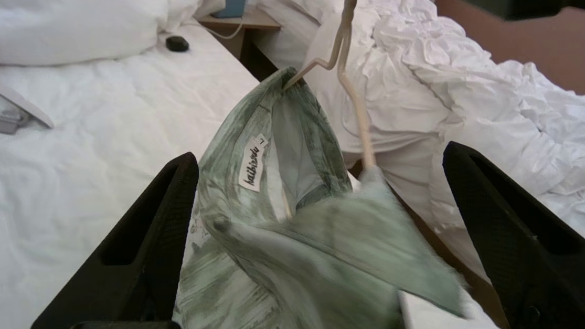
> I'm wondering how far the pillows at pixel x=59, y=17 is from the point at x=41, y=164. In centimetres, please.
34
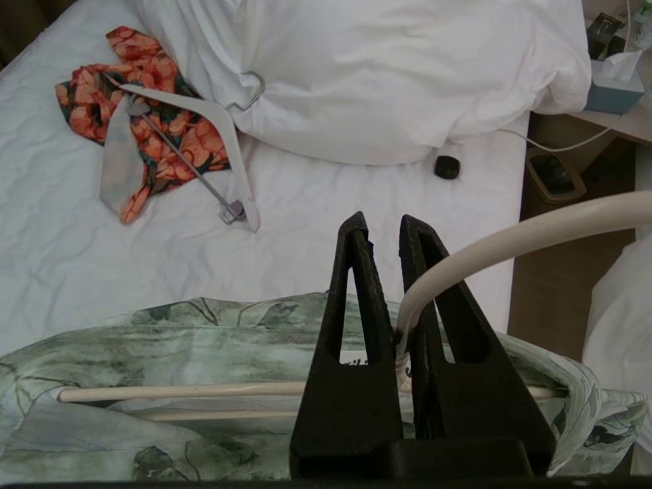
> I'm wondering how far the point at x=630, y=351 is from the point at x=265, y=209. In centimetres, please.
87
